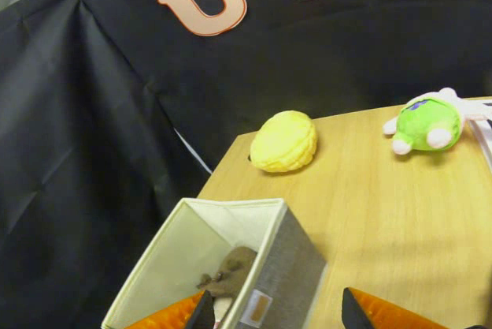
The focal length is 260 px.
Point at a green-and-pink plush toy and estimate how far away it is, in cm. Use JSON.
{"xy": [427, 125], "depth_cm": 36.7}
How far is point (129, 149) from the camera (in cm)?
87.0
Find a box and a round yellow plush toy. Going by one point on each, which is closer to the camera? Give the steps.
Box: pixel (207, 227), depth ~ 40.3 cm
Round yellow plush toy: pixel (284, 144), depth ~ 53.5 cm
Depths: 40.3 < 53.5
Answer: box
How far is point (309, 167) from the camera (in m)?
0.581
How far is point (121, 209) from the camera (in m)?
0.832
